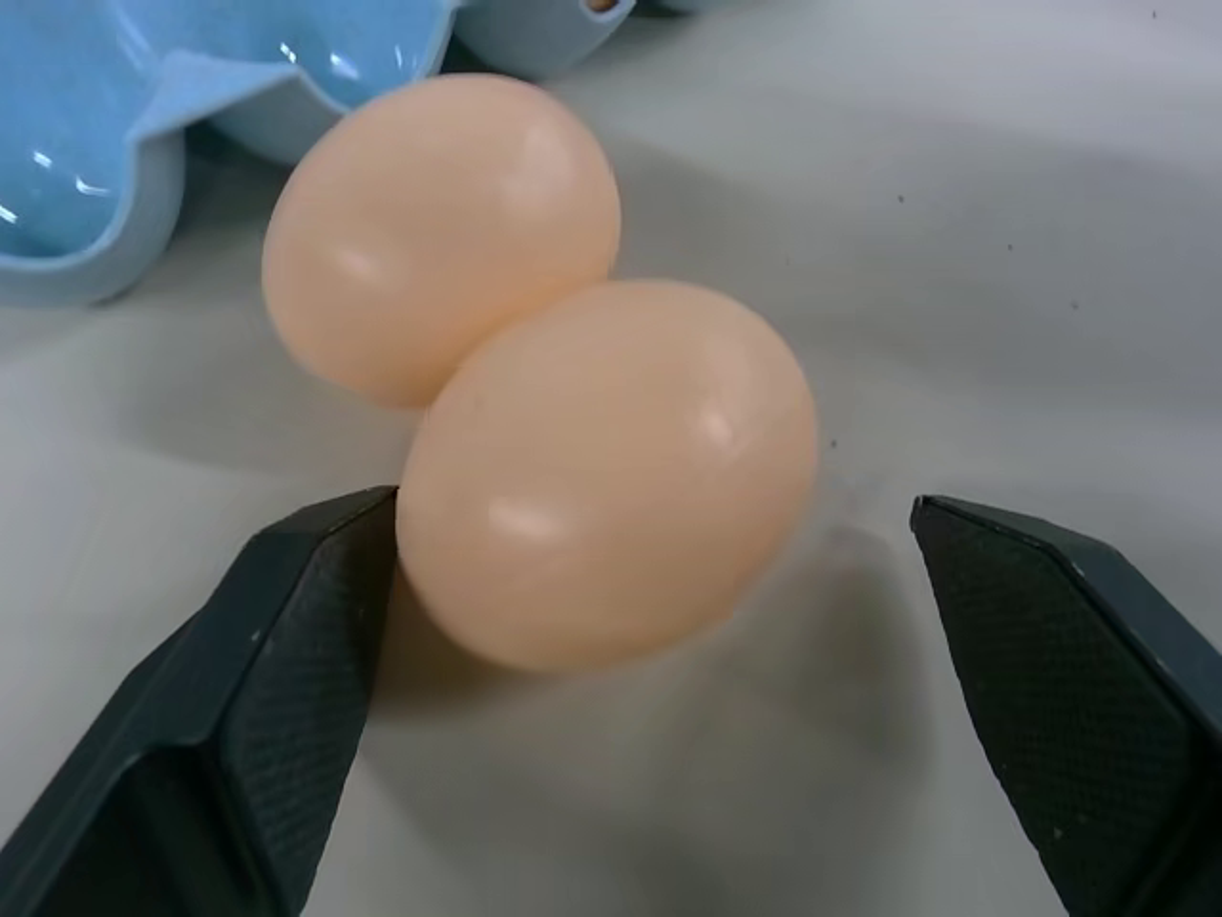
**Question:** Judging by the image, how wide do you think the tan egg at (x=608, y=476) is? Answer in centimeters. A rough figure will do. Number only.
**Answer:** 5

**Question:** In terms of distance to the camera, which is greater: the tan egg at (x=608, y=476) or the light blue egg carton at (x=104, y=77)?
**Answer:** light blue egg carton

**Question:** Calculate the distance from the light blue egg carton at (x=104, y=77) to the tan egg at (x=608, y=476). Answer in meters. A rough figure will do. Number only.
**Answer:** 0.12

